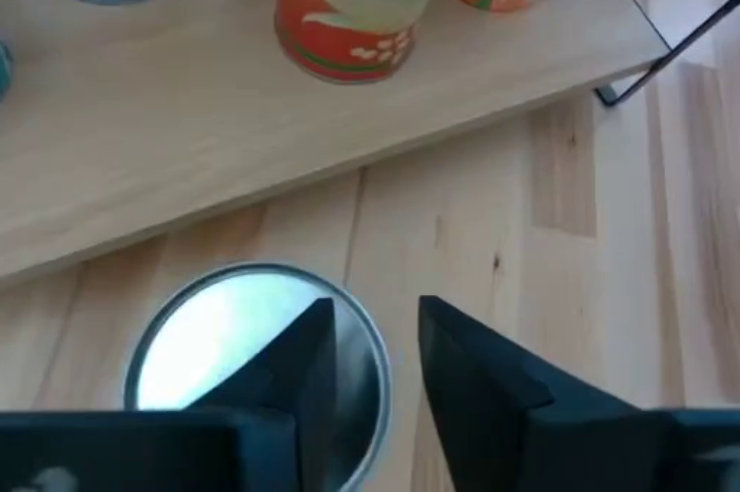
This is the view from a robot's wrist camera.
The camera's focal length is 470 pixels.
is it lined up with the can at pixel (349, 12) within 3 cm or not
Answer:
no
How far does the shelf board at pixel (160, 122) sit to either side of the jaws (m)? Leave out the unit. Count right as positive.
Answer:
-0.084
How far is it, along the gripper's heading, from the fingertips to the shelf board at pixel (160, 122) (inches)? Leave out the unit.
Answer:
4.1
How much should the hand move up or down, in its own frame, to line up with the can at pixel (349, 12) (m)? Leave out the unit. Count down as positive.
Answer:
-0.074
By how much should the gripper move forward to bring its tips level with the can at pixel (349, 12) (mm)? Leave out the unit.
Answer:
96
